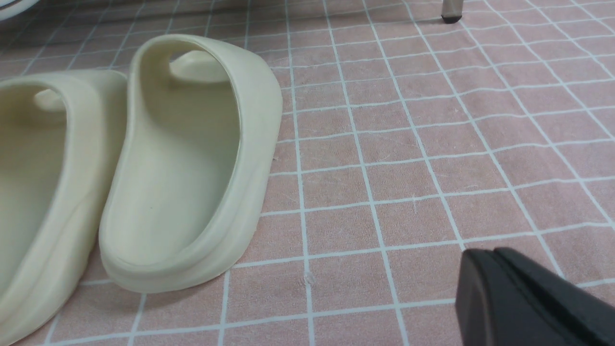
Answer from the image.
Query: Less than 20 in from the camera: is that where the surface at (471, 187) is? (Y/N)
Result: Y.
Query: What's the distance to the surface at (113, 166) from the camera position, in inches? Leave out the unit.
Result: 12.3
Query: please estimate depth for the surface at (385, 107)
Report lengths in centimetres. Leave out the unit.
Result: 38.5
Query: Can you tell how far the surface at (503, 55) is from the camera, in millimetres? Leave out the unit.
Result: 435
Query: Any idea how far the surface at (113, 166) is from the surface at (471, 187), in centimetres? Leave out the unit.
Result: 25.5
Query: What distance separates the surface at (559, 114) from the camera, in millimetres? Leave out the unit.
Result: 358
